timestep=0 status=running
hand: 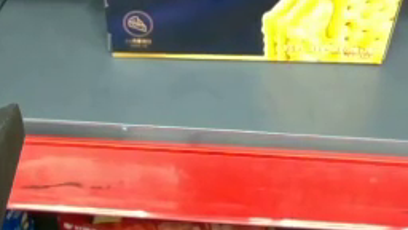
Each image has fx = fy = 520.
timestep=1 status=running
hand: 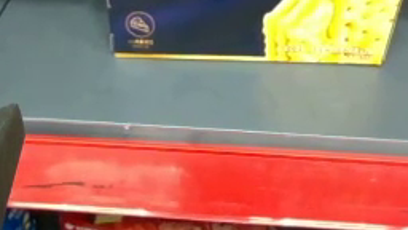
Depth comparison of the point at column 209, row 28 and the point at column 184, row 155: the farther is the point at column 209, row 28.
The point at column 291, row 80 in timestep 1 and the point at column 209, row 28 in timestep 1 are six centimetres apart.
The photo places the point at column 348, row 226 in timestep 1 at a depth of twenty-eight centimetres.
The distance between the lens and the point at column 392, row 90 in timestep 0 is thirty centimetres.
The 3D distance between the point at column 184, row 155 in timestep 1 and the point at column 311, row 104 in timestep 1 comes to eight centimetres.
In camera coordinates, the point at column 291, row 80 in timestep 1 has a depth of thirty-one centimetres.
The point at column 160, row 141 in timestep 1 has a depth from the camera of twenty-eight centimetres.
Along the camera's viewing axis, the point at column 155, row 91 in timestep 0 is twenty-nine centimetres out.
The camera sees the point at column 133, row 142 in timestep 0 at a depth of twenty-seven centimetres.
